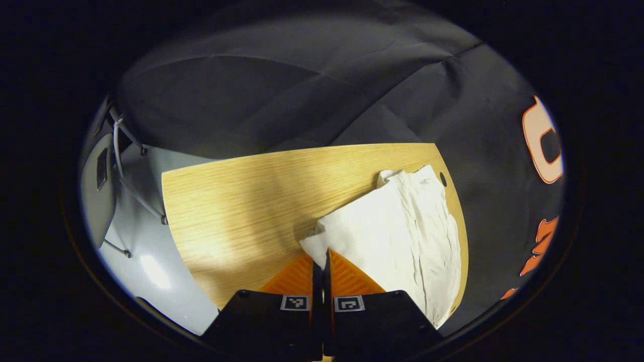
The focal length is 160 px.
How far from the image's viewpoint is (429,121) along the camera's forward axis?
500 millimetres

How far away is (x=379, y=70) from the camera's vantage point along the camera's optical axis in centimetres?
38.1

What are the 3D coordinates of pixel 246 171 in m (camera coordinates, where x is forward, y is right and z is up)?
(0.146, -0.074, 0.014)

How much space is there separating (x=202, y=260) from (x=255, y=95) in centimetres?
52.7

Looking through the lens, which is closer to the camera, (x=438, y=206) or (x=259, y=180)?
(x=259, y=180)

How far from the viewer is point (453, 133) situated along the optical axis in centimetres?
46.4

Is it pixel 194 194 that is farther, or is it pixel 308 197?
pixel 308 197

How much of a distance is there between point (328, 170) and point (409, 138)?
56.0 cm

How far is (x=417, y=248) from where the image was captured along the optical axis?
0.214 m

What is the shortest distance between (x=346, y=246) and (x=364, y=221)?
0.042 m

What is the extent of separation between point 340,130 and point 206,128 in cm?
59.0

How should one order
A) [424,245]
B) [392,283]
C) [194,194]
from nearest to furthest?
[194,194]
[392,283]
[424,245]

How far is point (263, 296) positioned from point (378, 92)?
2.189 feet

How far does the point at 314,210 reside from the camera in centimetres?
16.7

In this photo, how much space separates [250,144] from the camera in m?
0.688

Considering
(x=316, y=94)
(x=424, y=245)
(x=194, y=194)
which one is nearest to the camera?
(x=194, y=194)

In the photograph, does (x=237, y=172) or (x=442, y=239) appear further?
(x=442, y=239)

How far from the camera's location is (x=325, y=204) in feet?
0.580

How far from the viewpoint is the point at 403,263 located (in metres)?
0.186

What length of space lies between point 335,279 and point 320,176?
0.421 ft

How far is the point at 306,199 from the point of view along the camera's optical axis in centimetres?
16.8

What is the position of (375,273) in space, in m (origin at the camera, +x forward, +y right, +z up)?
(0.153, 0.063, -0.119)

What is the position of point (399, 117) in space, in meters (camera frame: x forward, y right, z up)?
(0.544, 0.316, 0.303)
